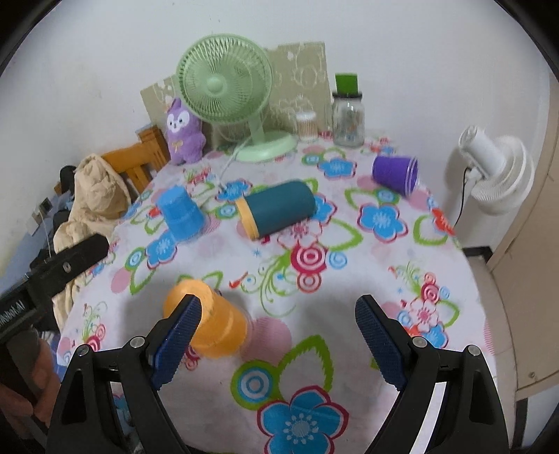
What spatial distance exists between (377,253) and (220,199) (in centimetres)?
30.5

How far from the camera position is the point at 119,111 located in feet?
1.755

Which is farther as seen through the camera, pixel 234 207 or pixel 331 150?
pixel 331 150

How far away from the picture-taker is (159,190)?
20.28 inches

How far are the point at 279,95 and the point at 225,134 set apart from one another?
215mm

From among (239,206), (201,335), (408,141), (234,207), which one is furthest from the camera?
(408,141)

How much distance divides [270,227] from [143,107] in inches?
26.74

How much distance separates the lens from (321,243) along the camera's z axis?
295mm

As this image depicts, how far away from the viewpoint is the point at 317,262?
0.903 feet

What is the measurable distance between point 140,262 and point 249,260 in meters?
0.217

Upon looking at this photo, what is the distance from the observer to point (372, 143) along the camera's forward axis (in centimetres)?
48.8

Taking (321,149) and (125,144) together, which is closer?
(321,149)

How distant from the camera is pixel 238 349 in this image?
0.209 metres

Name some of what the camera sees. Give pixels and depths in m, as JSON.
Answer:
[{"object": "blue cup", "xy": [182, 214], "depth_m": 0.315}, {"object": "purple cup", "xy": [397, 174], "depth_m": 0.308}]

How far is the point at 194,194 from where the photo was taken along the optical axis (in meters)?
0.456

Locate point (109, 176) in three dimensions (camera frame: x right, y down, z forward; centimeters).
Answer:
(-70.0, -25.9, 67.0)

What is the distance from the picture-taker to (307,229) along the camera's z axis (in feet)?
1.042

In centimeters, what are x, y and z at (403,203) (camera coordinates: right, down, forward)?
(21.7, -6.1, 32.2)
